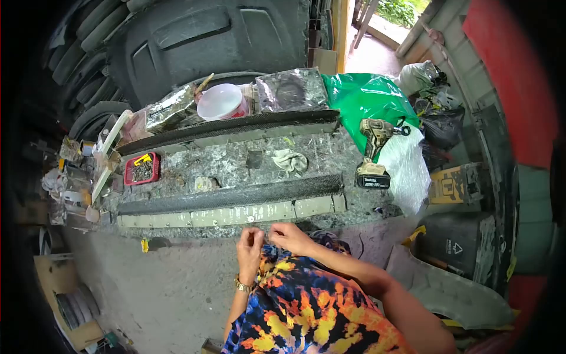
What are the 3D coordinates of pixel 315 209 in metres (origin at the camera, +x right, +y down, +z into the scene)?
(0.083, 0.090, 0.562)

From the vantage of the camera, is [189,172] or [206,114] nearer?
[206,114]

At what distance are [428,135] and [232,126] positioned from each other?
4.976 feet

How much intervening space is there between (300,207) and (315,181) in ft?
0.315

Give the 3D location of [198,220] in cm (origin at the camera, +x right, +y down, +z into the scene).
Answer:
(-31.2, 13.7, 55.9)

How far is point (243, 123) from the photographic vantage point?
0.581 m

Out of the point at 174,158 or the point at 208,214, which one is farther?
the point at 174,158

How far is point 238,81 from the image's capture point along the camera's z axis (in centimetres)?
137.2

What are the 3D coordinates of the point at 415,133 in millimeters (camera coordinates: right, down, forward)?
(521, -195, 592)

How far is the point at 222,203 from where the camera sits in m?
0.586

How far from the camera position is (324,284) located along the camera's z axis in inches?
12.18

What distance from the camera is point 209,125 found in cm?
57.2

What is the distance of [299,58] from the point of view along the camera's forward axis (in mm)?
1185

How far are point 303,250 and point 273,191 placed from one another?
0.242 m

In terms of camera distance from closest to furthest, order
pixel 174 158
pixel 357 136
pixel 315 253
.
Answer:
pixel 315 253 < pixel 357 136 < pixel 174 158

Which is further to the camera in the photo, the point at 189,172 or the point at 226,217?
the point at 189,172

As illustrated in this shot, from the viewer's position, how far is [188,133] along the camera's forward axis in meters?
0.591

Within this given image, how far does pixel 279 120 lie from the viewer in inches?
22.95

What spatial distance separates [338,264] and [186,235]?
1.925 ft

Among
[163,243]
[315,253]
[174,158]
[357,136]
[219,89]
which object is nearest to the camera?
[315,253]

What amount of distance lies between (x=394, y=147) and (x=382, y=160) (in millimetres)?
77

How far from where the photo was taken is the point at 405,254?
1265 millimetres

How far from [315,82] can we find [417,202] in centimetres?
60.6
